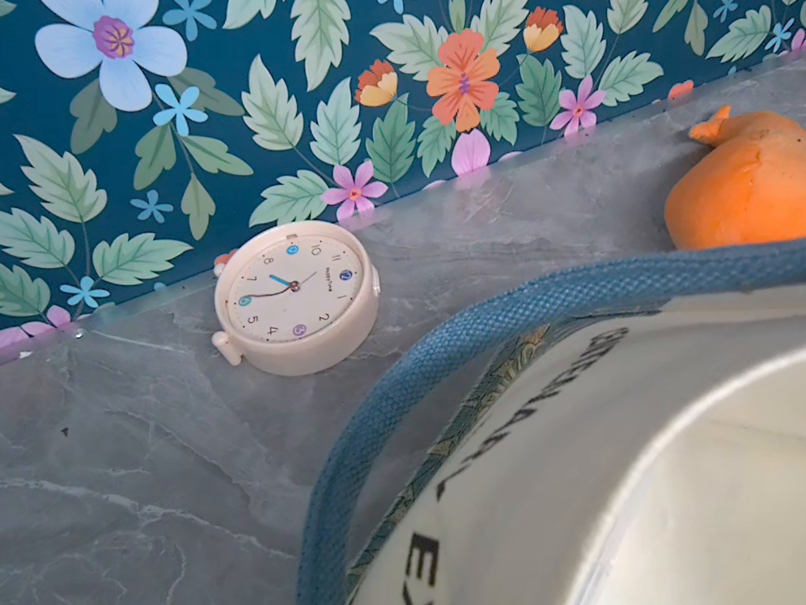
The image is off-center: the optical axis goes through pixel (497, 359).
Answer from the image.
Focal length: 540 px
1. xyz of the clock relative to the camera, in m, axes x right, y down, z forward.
[-0.141, -0.059, 0.434]
